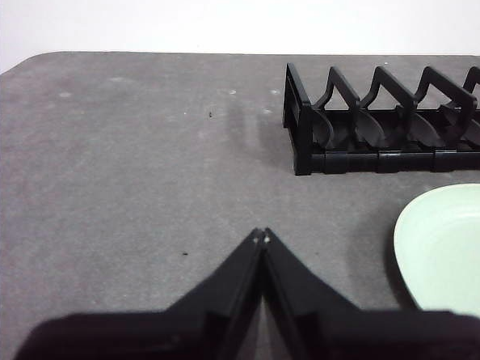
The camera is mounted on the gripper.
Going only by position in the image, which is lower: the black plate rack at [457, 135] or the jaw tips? The jaw tips are lower in the image.
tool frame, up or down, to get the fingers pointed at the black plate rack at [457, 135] In gripper coordinates, pointing straight at the black plate rack at [457, 135] requires the gripper to move down.
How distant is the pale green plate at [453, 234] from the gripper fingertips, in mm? The fingertips are 225 mm from the pale green plate at [453, 234].
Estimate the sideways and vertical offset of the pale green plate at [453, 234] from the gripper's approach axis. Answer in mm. To center the pale green plate at [453, 234] on the tool axis, the gripper moves 153 mm to the right and 82 mm down.
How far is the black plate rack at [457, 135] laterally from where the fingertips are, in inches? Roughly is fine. Just about 8 in to the right.
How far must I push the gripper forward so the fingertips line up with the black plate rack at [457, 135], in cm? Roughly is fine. The black plate rack at [457, 135] is 24 cm ahead.
